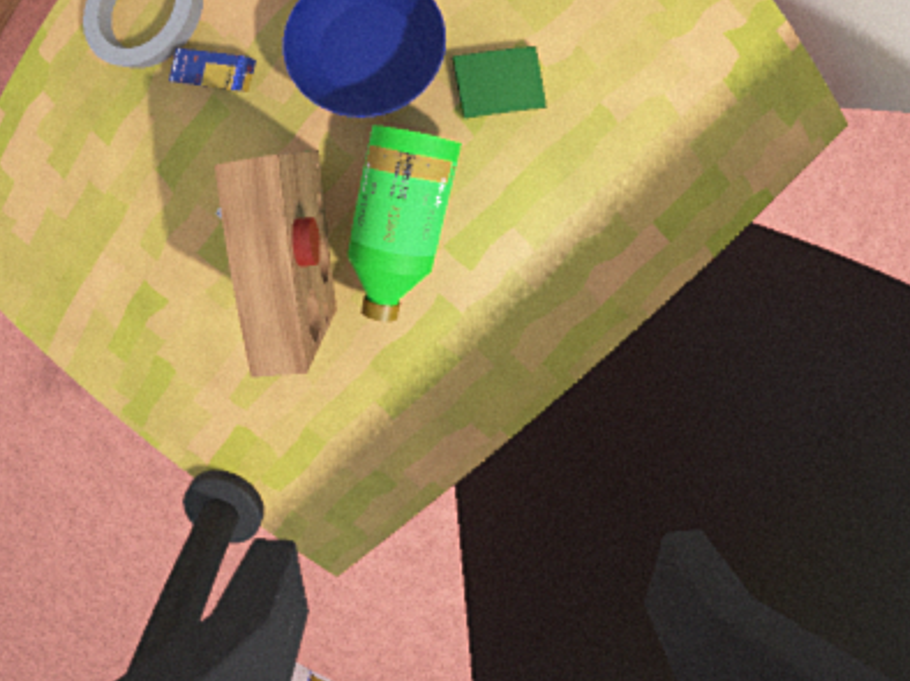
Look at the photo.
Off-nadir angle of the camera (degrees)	21°
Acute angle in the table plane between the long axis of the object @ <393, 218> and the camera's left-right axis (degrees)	77°
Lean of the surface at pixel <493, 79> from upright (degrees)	90°
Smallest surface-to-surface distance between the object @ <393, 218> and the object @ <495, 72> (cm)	2.1 cm
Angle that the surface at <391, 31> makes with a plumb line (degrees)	90°
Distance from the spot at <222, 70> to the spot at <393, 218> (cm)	18.7 cm
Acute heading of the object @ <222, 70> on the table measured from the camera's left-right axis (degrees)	17°
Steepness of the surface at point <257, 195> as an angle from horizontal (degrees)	0°
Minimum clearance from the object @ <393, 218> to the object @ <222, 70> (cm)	11.2 cm
